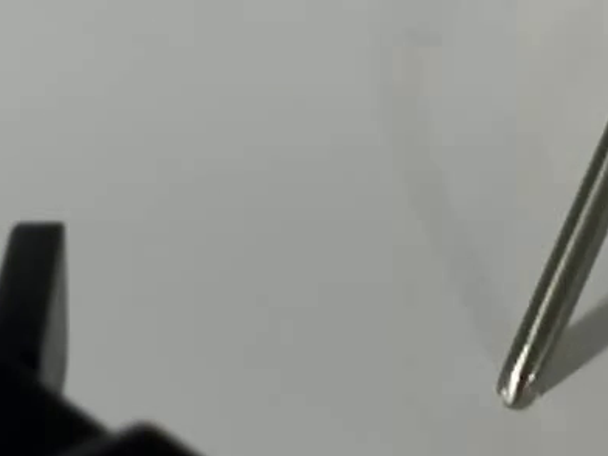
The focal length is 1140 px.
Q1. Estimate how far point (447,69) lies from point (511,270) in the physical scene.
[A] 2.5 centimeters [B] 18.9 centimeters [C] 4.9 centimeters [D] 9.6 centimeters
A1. [C] 4.9 centimeters

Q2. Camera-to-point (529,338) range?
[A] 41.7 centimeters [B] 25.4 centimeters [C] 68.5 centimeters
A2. [B] 25.4 centimeters

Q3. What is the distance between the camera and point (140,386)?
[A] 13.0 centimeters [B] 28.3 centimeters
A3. [B] 28.3 centimeters

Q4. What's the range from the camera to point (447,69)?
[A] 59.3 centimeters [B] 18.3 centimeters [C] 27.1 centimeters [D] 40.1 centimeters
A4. [C] 27.1 centimeters

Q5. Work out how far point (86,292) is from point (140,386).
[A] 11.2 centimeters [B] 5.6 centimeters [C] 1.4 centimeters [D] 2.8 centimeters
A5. [D] 2.8 centimeters

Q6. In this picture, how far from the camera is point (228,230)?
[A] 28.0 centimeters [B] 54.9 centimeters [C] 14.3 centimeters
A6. [A] 28.0 centimeters

